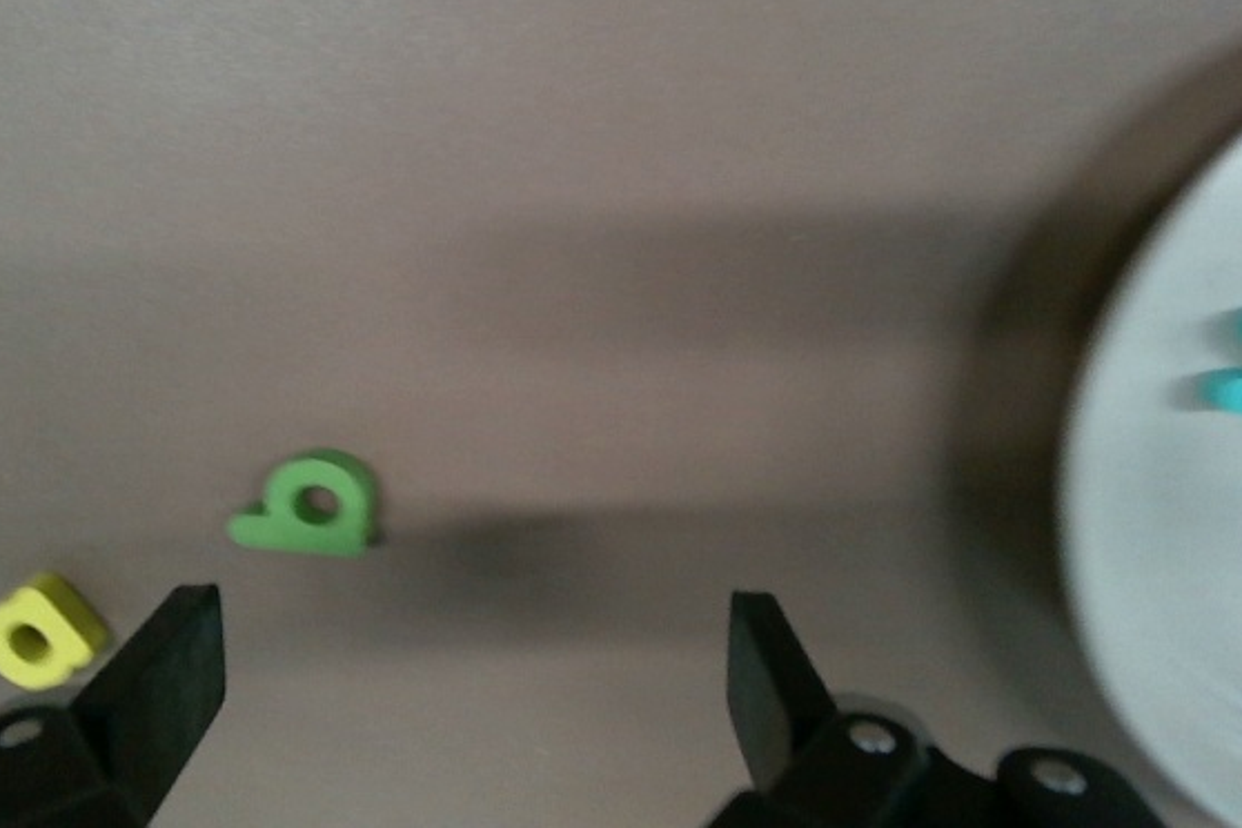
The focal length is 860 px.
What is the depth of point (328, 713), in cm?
22.0
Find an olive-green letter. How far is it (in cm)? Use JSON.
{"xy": [314, 506], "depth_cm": 20.7}
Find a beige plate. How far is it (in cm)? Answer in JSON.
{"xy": [1158, 606], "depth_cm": 18.8}
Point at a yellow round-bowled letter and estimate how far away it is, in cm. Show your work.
Location: (43, 631)
Endpoints: (1, 675), (81, 595)
Apparent size = sqrt((81 - 1)^2 + (675 - 595)^2) = 113 px
Actual size: about 2.7 cm
Distance from the camera = focal length * actual size / apparent size = 860 * 2.7 / 113 = 20.5 cm
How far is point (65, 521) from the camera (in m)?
0.21
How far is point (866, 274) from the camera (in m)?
0.19
